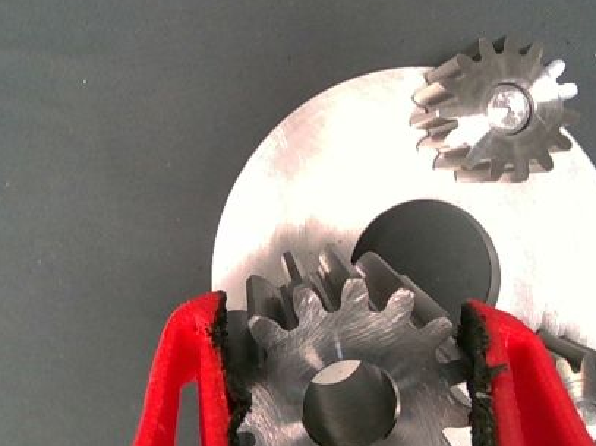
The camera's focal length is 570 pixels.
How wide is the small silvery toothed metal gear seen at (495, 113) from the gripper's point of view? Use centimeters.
4 cm.
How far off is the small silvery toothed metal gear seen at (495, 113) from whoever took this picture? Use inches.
6 in.
